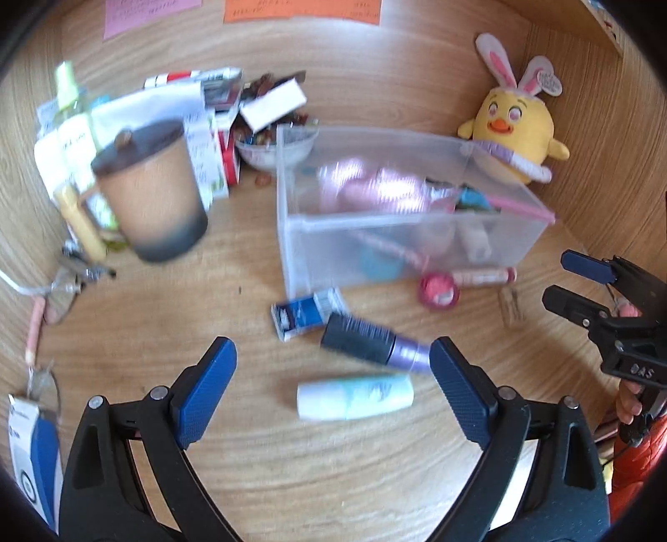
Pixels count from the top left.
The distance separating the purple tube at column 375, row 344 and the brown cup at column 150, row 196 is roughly 19.4 cm.
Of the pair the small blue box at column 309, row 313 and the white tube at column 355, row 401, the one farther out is the small blue box.
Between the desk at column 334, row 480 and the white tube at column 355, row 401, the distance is 5.3 cm.
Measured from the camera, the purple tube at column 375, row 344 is 15.0 cm away.
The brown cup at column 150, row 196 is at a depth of 15.3 cm.
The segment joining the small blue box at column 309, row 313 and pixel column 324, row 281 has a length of 2.6 cm.
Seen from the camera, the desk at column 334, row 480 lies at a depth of 11.3 cm.
